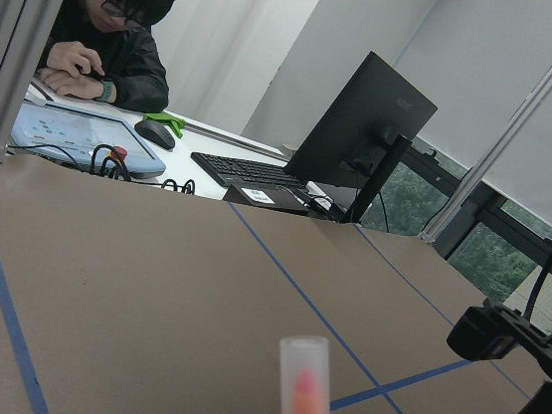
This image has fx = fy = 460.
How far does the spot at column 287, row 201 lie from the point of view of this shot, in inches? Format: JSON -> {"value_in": 44.1}
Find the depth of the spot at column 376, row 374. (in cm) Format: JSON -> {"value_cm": 59.8}
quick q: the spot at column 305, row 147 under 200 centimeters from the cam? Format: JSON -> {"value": true}
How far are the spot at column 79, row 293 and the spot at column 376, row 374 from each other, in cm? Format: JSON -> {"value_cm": 38.3}
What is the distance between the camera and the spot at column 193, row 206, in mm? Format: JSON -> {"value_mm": 718}
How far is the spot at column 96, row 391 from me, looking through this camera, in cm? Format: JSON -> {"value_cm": 34.9}
